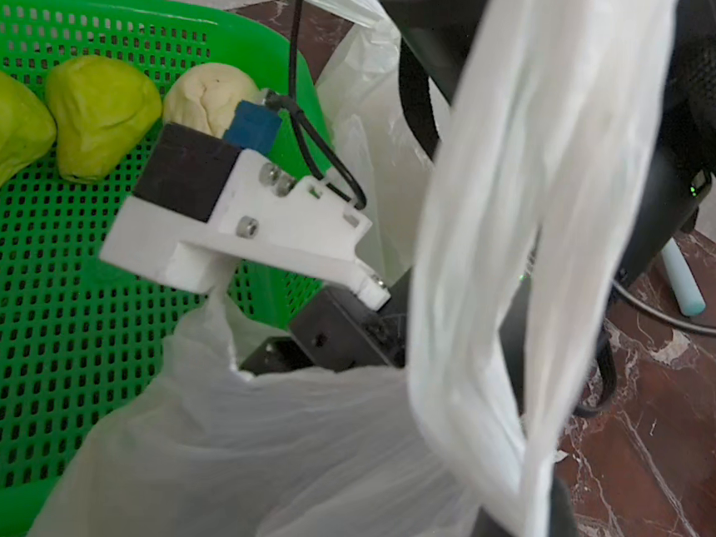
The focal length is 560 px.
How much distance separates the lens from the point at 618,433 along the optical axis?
43.2cm

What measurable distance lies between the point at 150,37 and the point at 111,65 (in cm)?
5.2

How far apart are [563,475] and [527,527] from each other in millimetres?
368

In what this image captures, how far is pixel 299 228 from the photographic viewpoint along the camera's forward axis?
0.728ft

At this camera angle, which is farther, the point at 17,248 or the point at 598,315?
the point at 17,248

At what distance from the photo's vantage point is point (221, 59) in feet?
1.719

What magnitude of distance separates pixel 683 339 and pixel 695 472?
135 mm

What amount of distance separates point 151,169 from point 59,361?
0.230 meters

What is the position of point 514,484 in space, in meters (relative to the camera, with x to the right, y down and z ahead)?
(0.023, 0.029, 0.081)

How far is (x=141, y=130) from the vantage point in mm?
487

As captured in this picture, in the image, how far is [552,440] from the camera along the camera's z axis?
79 mm

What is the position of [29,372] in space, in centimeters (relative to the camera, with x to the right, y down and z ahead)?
(-17.3, 5.0, 39.2)

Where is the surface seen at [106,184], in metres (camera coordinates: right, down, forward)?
(-0.178, -0.063, 0.491)

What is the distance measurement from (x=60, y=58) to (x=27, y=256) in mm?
156

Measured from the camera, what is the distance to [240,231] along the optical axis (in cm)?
20.6

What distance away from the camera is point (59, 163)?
0.470m

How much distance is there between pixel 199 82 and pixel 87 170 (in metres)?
0.096

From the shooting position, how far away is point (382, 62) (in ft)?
1.349

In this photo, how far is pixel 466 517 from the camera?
120 mm
